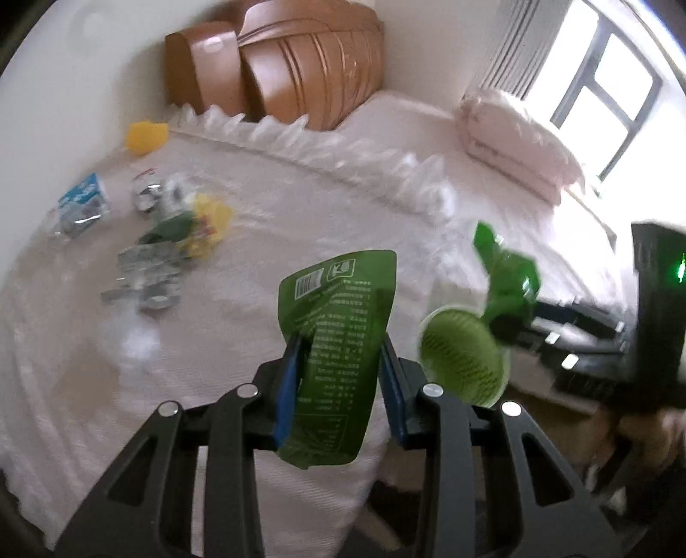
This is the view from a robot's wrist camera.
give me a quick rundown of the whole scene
A bedroom with a bed covered in a pale, ruffled sheet, a brown padded headboard and a bright window on the right. Several wrappers and small packets lie on the left of the bed, and the near gripper has a green printed packet between its fingers. A second gripper on the right has another green item near a round green container.
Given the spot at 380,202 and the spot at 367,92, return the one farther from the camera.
The spot at 367,92, I'd say.
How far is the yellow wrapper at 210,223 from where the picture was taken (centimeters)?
Estimated at 22.5 cm.
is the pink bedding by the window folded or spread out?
It's folded into a stack.
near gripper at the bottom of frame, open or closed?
Partly closed, around a green packet
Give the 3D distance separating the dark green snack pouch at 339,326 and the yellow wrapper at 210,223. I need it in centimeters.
It comes to 18.5 cm.
